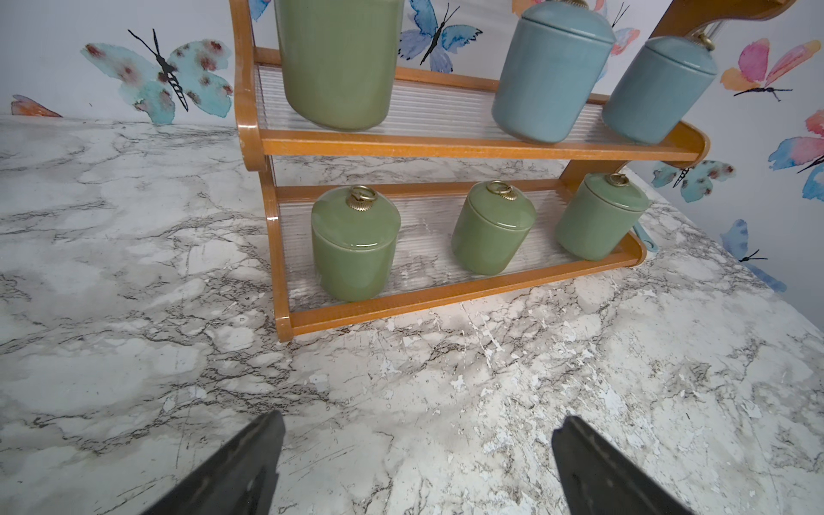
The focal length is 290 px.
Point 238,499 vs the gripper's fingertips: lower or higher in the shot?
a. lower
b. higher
a.
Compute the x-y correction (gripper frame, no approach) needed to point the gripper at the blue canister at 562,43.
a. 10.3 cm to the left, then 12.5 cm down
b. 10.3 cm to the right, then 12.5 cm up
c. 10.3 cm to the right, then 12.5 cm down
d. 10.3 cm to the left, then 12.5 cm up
b.
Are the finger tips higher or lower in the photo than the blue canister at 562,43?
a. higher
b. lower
b.
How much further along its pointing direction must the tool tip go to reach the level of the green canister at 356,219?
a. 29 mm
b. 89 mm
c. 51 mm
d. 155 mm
d.
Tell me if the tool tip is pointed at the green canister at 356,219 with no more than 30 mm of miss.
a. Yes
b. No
b.
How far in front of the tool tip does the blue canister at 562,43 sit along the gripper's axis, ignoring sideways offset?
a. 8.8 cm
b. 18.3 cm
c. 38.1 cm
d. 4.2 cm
b.
